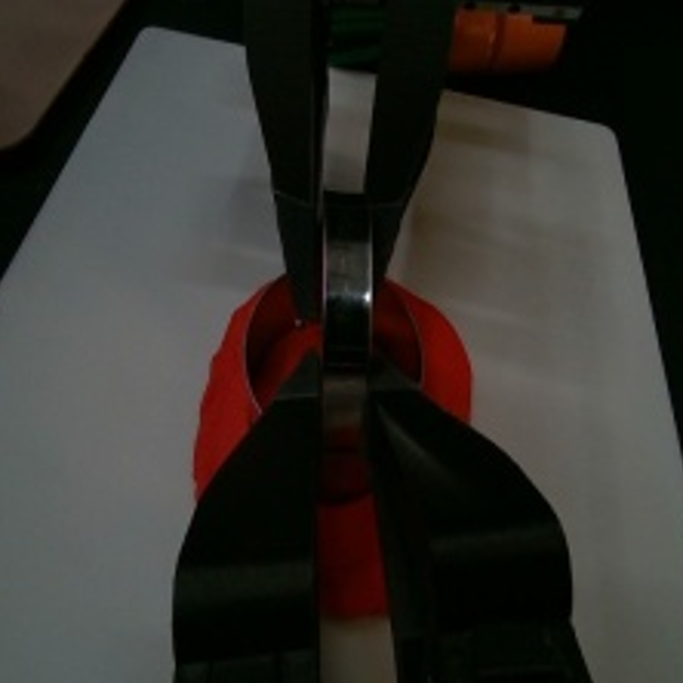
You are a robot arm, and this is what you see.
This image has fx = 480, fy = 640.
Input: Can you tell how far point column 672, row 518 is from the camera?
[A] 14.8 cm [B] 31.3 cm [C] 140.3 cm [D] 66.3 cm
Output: A
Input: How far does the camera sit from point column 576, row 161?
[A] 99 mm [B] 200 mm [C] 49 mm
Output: B
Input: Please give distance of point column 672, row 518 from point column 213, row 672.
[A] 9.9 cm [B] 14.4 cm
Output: B
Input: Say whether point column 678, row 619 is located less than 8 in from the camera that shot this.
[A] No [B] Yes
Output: B
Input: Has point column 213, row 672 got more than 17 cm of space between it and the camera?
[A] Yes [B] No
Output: B
